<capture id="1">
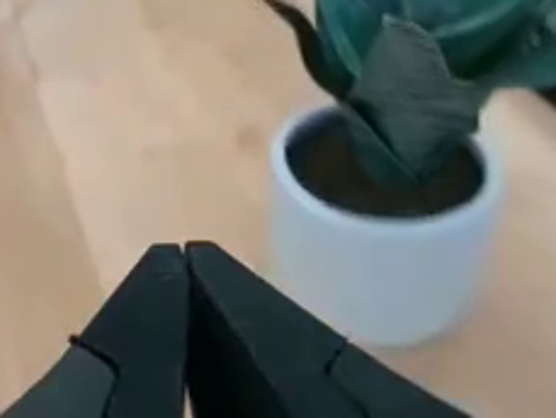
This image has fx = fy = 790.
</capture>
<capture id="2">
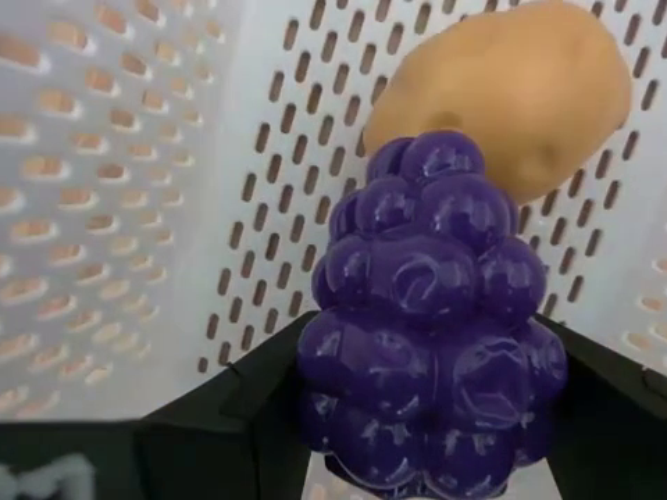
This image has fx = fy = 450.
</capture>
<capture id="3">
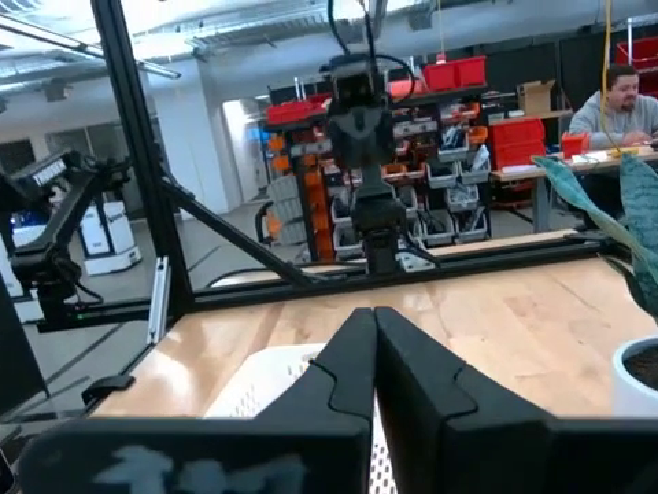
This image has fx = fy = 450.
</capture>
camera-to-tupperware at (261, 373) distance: 37 cm.
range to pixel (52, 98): 413 cm.
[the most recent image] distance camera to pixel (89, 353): 258 cm.
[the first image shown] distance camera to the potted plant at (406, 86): 28 cm.
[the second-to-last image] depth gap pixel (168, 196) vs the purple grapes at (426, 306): 6 cm.
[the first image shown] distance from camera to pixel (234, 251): 40 cm.
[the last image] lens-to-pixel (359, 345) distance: 8 cm.
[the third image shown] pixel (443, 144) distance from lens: 200 cm.
